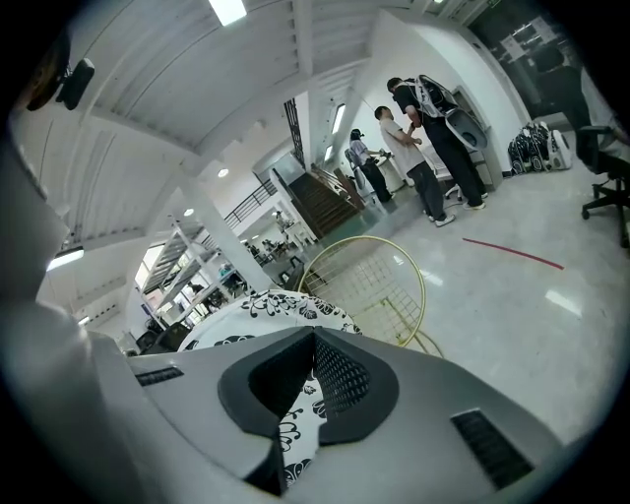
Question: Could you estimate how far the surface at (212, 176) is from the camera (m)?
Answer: about 5.903 m

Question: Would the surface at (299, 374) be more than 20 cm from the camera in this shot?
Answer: no

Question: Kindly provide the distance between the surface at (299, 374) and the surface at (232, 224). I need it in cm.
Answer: about 812.4 cm

